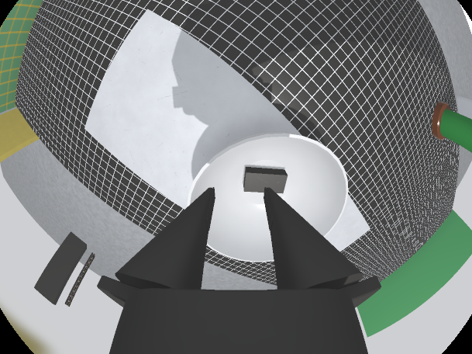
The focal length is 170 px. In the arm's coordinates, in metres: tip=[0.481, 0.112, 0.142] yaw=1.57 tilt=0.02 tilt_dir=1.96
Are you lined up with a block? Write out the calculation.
Block: pixel (264, 179)
Spot straight below the gripper: (238, 146)
Error right in the image ≈ 0.035 m
Error up in the image ≈ -0.053 m
Image right, in the arm's axes = (cos(yaw), sin(yaw)) = (cos(1.57), sin(1.57)) = (0.001, 1.000)
Image up, in the arm's axes = (-sin(yaw), cos(yaw)) = (-1.000, 0.001)
Move = error right * image right + error up * image up = 0.035 * (0.001, 1.000) + (-0.053) * (-1.000, 0.001) = (0.053, 0.035) m
Goal = tip + move = (0.481, 0.112) + (0.053, 0.035) = (0.534, 0.147) m
Length of the move = sqrt(0.053^2 + 0.035^2) = 0.064 m
Lined up (within 0.02 m)? 0.064 >= 0.02, so no
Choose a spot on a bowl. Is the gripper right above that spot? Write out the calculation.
Bowl: pixel (246, 211)
Spot straight below the gripper: (238, 146)
Error right in the image ≈ 0.012 m
Error up in the image ≈ -0.119 m
Image right, in the arm's axes = (cos(yaw), sin(yaw)) = (cos(1.57), sin(1.57)) = (0.001, 1.000)
Image up, in the arm's axes = (-sin(yaw), cos(yaw)) = (-1.000, 0.001)
Move = error right * image right + error up * image up = 0.012 * (0.001, 1.000) + (-0.119) * (-1.000, 0.001) = (0.119, 0.012) m
Goal = tip + move = (0.481, 0.112) + (0.119, 0.012) = (0.600, 0.124) m
Length of the move = sqrt(0.119^2 + 0.012^2) = 0.120 m
Lined up (within 0.02 m)? 0.120 >= 0.02, so no
